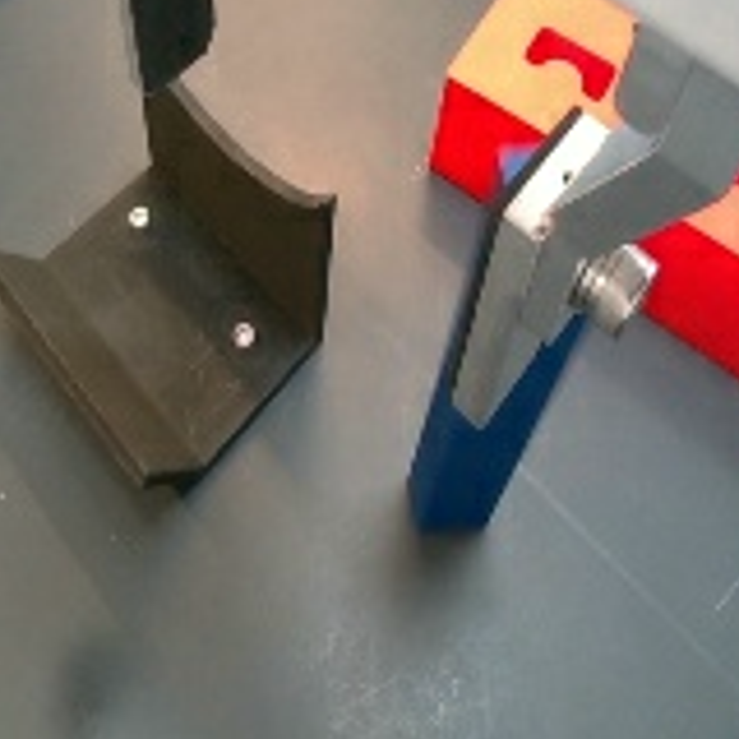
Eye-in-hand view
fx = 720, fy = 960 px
Prompt: From the spot at pixel <99, 57>, how far is the spot at pixel <76, 274> (cm)? No need to be exact. Just the number.
Response: 13

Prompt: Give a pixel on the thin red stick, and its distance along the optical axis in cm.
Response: No thin red stick in this image

Prompt: How far from the camera would you say the fixture located at <163, 307> is (cm)? No need to be exact. Just the number.
Response: 33

Prompt: So how far away from us is the spot at pixel <76, 140> in this picture (cm)? No need to be exact. Just the number.
Response: 38

